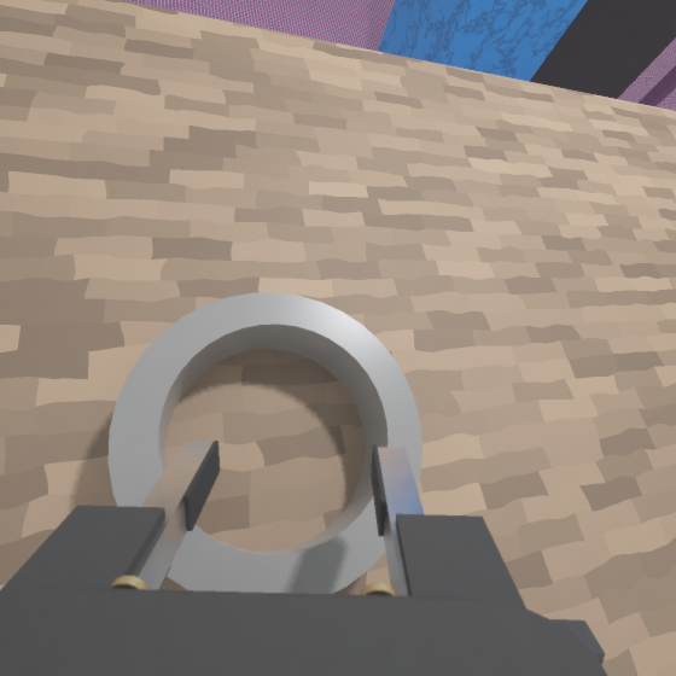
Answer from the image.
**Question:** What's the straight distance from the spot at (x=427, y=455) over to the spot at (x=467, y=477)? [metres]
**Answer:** about 0.020 m

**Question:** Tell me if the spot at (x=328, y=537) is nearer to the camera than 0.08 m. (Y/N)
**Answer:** N

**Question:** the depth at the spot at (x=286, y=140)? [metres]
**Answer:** about 0.226 m

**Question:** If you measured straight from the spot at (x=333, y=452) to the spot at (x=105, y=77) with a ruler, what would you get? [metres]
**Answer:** about 0.218 m

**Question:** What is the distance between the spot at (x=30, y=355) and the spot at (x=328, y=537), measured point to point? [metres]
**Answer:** about 0.122 m

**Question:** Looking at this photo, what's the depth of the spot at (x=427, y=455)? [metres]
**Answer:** about 0.172 m

